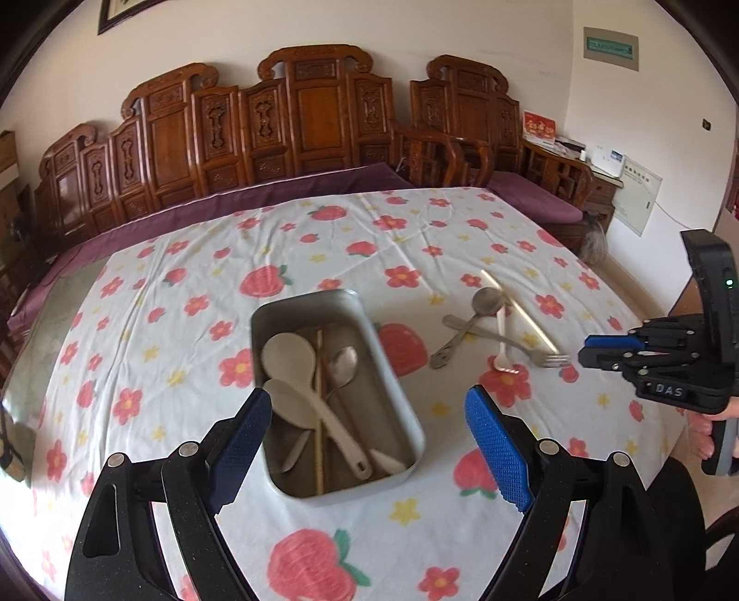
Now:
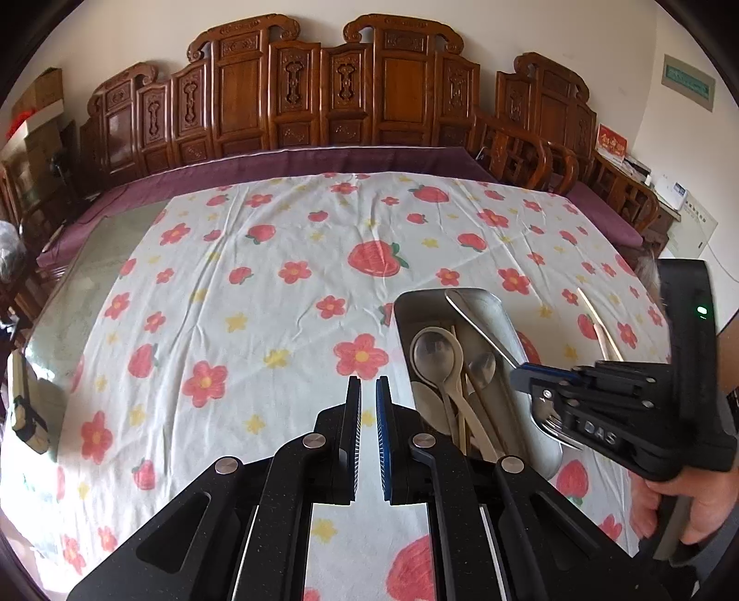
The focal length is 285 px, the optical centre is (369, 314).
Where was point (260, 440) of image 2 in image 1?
[163, 445]
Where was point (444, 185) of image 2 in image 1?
[345, 202]
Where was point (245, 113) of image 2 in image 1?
[177, 164]
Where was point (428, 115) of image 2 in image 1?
[346, 138]
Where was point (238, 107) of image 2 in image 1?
[170, 159]
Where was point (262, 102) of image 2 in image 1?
[190, 151]
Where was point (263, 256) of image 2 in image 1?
[174, 296]
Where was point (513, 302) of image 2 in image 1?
[398, 297]
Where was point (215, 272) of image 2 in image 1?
[139, 315]
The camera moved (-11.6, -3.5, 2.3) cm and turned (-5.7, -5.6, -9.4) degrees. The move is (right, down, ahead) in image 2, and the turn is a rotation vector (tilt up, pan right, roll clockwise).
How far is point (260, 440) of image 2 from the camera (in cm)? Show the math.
Match in image 1: (163, 445)
Lens distortion: too large to triangulate
Depth by eye: about 23.2 cm
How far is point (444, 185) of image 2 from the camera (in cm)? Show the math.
Match in image 1: (345, 202)
Lens distortion: too large to triangulate
Depth by eye: about 57.8 cm
